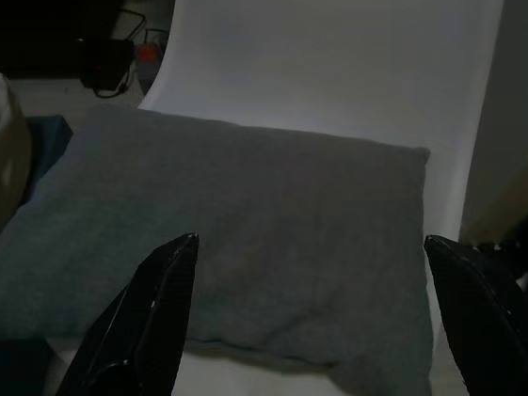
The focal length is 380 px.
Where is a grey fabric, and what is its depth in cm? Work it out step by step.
Position in the image: (305, 218)
Opposite edges: (22, 208), (424, 288)
Span in pixels = sqrt((424 - 22)^2 + (288 - 208)^2) = 410 px
Real span ≈ 38.0 cm
Distance = focal length * real span / span in pixels = 380 * 38.0 / 410 = 35.2 cm
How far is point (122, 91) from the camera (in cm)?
115.5
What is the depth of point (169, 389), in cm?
8.3
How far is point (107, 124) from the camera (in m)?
0.408
